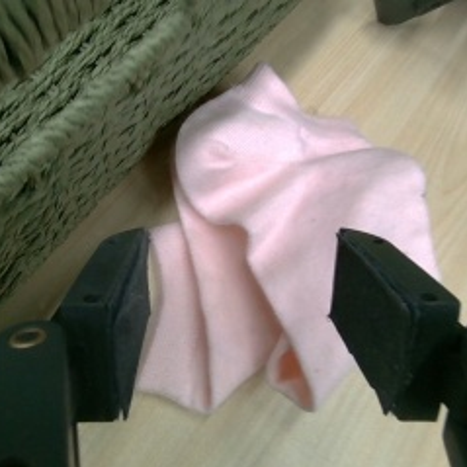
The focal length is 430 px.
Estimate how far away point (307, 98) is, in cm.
21.5
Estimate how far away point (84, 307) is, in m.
0.07
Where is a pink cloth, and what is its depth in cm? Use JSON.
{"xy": [286, 180], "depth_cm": 17.8}
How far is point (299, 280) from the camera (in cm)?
16.6
